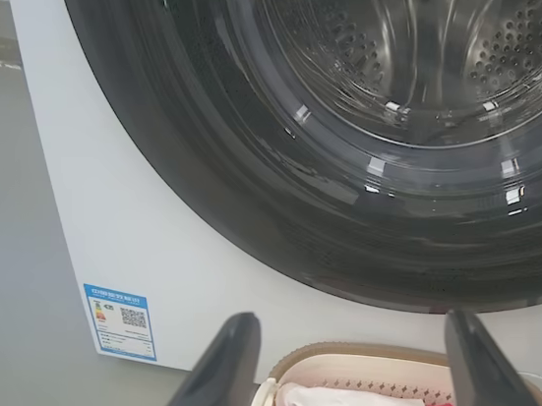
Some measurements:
Operator: Work out how far pixel <42, 278> is from the camera's viewpoint. (in cm) Leave out the unit.
Robot: 65.9
Operator: Work out how far pixel <156, 254> is from the camera's viewpoint. (in cm) Leave out the unit.
Robot: 47.9
Operator: Work out how far pixel <511, 189> is from the camera's viewpoint. (in cm) Leave out the unit.
Robot: 37.7
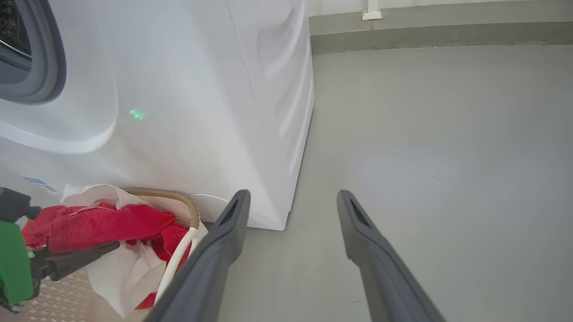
Operator: Work out how far pixel <116, 274> is from the camera's viewpoint. (in cm) Leave out the unit.
Robot: 30.8
Operator: Work out how far pixel <409, 289> is from the camera's viewpoint. (in cm) Leave out the unit.
Robot: 6.0
Operator: Work out how far the washing machine located at <202, 89> is from the camera's viewpoint. (in cm) Leave out the unit.
Robot: 19.4
